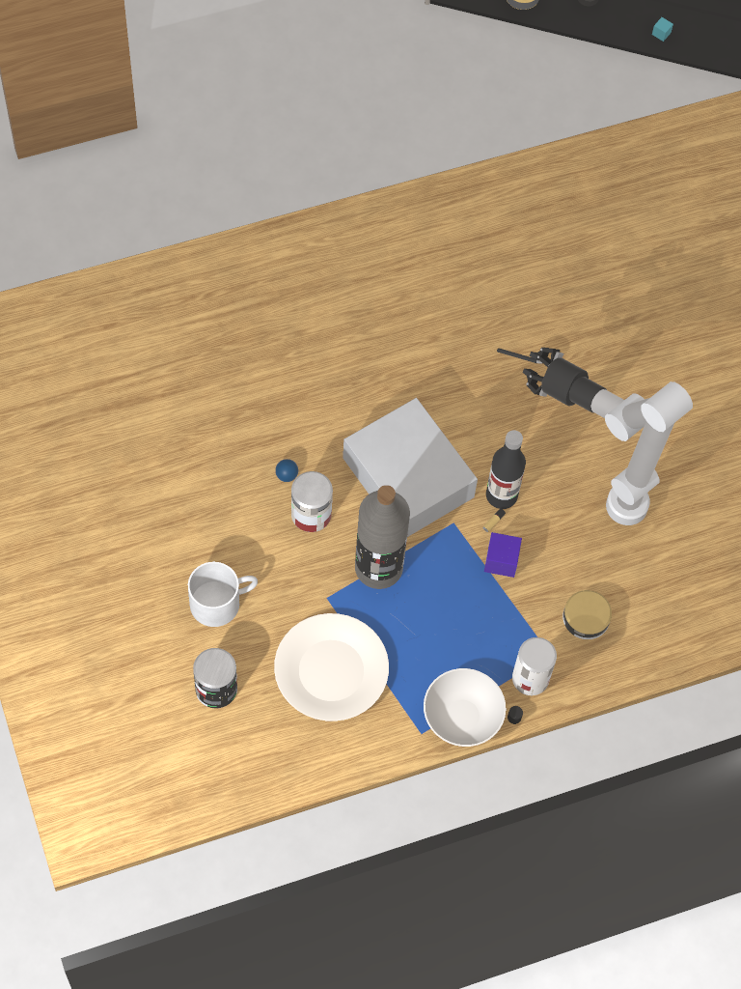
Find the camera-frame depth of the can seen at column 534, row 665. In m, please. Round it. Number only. 3.7
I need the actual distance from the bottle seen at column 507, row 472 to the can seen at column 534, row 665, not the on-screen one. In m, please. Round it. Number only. 0.4
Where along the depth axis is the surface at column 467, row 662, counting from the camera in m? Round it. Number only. 3.8
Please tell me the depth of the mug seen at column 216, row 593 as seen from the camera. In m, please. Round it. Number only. 3.8
